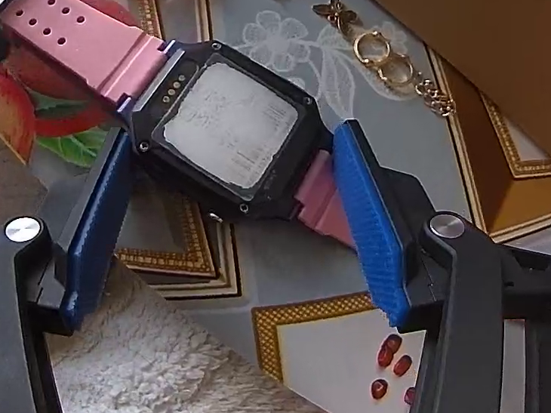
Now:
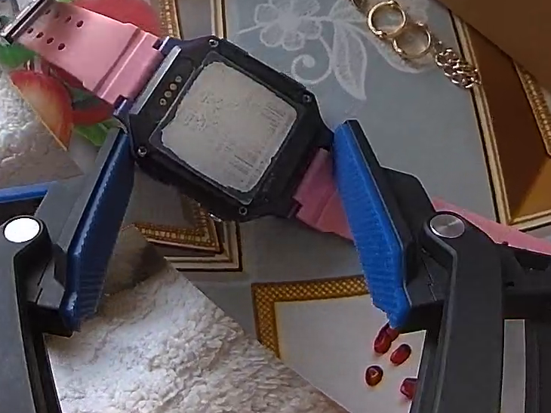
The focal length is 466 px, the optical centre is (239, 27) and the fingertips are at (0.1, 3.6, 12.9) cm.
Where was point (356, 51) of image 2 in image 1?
[344, 77]
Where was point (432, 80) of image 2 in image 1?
[414, 108]
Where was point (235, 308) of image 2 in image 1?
[233, 334]
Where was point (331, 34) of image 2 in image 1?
[320, 59]
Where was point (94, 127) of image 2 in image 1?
[64, 140]
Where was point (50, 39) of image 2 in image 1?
[47, 30]
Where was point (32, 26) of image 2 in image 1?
[21, 7]
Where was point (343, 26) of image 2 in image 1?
[331, 53]
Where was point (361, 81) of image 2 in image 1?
[350, 105]
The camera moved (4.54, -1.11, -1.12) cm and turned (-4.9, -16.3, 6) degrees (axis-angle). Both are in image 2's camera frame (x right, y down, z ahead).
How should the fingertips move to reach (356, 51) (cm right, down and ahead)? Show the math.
Match in image 1: (344, 77)
Lens distortion: small
With the camera's turn undone = (344, 77) rotated by (4.9, 16.3, -6) degrees = (499, 20)
Disparity in x = 499 - 356 = 143 px
Pixels from centre = 499 - 239 = 260 px
Depth = (focal length × move right - pixels from centre × move ahead) / disparity = (466 × 4.54 - 260 × (-1.12)) / 143 = (2115.64 - (-291.2)) / 143 = 2406.84 / 143 = 16.8 cm
Right of the camera ≈ 4.4 cm
Down from the camera ≈ 0.9 cm
From the fingertips = (right, down, depth) - fingertips = (4.4, 0.9, 16.8) - (0.1, 3.6, 12.9) = (4.3, -2.7, 3.9) cm
Is that point where the fingertips would close? no
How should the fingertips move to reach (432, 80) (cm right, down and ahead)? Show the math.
Match in image 1: (414, 108)
Lens distortion: large, but it mostly cancels out here
With the camera's turn undone = (414, 108) rotated by (4.9, 16.3, -6) degrees = (593, 48)
Disparity in x = 593 - 432 = 161 px
Pixels from centre = 593 - 239 = 354 px
Depth = (focal length × move right - pixels from centre × move ahead) / disparity = (466 × 4.54 - 354 × (-1.12)) / 161 = (2115.64 - (-396.48)) / 161 = 2512.12 / 161 = 15.6 cm
Right of the camera ≈ 7.0 cm
Down from the camera ≈ 1.9 cm
From the fingertips = (right, down, depth) - fingertips = (7.0, 1.9, 15.6) - (0.1, 3.6, 12.9) = (6.9, -1.7, 2.7) cm
Is that point where the fingertips would close? no
